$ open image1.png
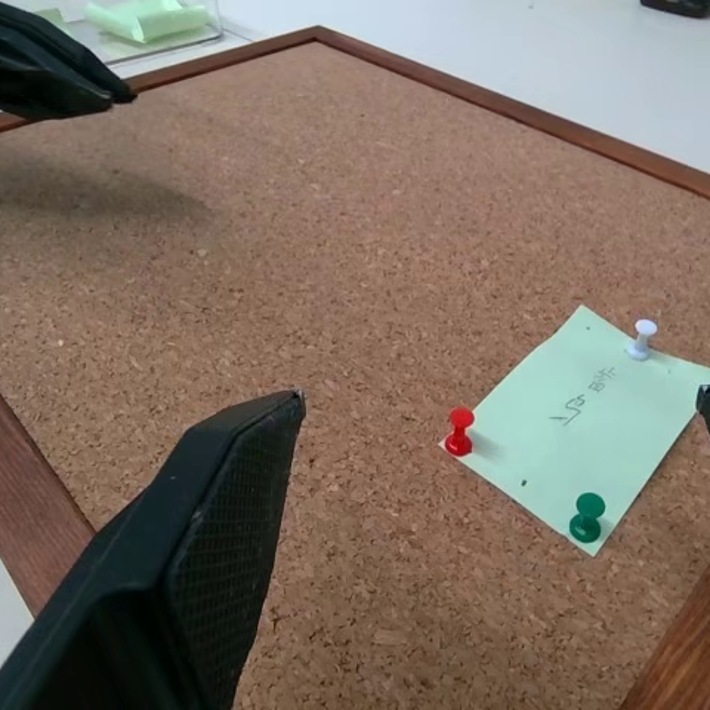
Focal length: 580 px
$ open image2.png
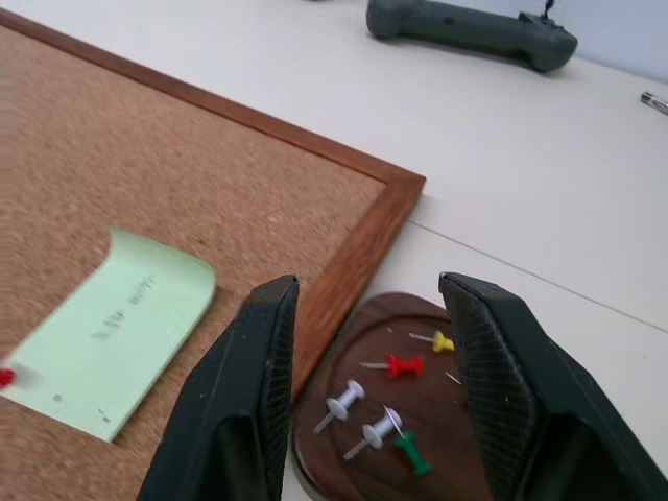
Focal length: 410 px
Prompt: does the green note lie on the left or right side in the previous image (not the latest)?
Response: Right.

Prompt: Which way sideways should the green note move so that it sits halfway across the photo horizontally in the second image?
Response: Right.

